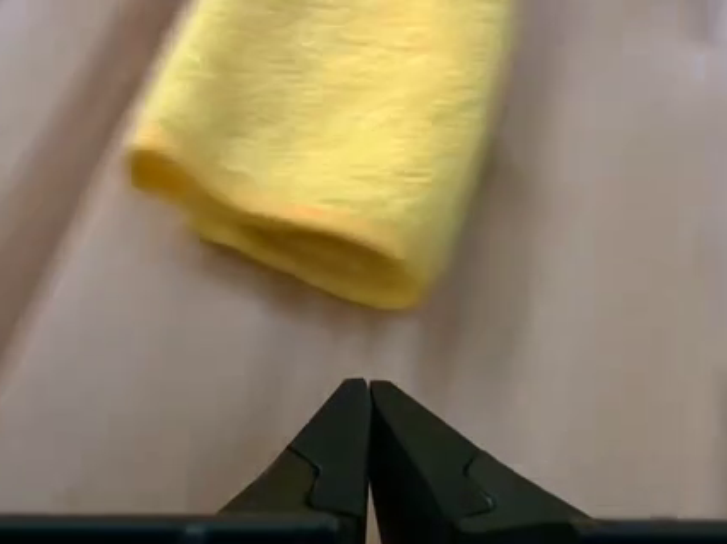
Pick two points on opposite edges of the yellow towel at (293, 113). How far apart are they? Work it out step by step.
True size ≈ 7.6 cm
Endpoints: (157, 77), (478, 163)
Apparent size = √((478 - 157)² + (163 - 77)²) = 332 px
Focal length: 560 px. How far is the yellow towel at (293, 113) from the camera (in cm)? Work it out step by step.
Distance = focal length × true size / apparent size = 560 × 7.6 / 332 = 12.8 cm
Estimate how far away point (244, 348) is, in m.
0.133
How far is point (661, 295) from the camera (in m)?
0.169
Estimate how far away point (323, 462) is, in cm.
7.0
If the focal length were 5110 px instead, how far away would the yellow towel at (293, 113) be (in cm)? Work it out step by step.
Distance = focal length × true size / apparent size = 5110 × 7.6 / 332 = 117.0 cm
